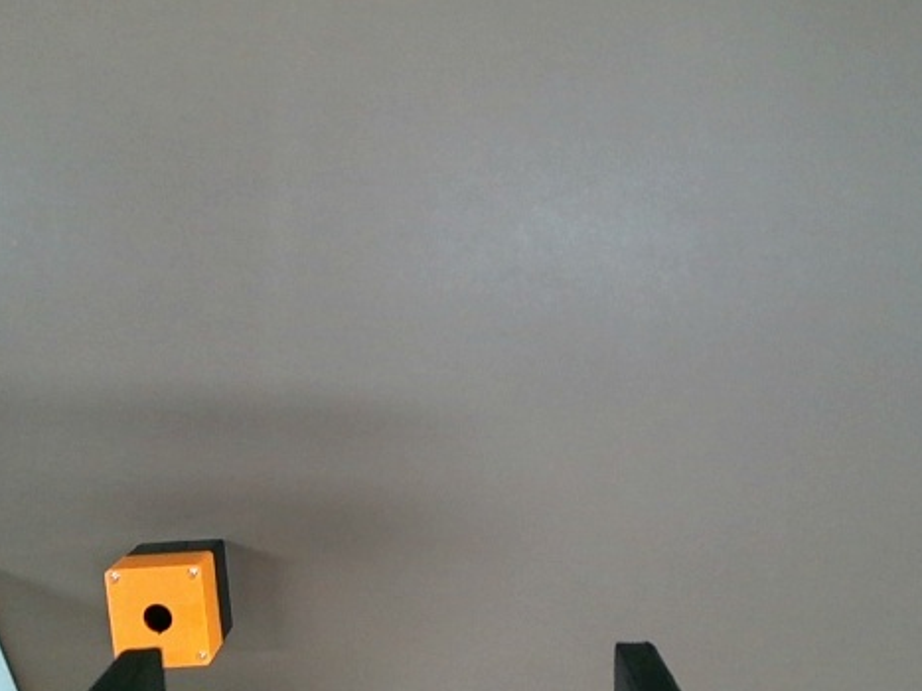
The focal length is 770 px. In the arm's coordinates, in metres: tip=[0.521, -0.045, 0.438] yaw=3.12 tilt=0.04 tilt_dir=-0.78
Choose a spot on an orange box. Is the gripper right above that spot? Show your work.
Orange box: pixel (170, 587)
Spot straight below the gripper: (437, 402)
Error right in the picture ≈ -0.197 m
Error up in the picture ≈ -0.126 m
Picture right, in the arm's axes = (cos(yaw), sin(yaw)) = (cos(3.12), sin(3.12)) = (-1.000, 0.022)
Picture up, in the arm's axes = (-sin(yaw), cos(yaw)) = (-0.022, -1.000)
Move = error right × picture right + error up × picture up = -0.197 × (-1.000, 0.022) + (-0.126) × (-0.022, -1.000) = (0.200, 0.122) m
New position = tip + move = (0.521, -0.045) + (0.200, 0.122) = (0.721, 0.077) m
Length of the move = √(0.200² + 0.122²) = 0.234 m
Lined up (within 0.02 m)? 0.234 ≥ 0.02, so no
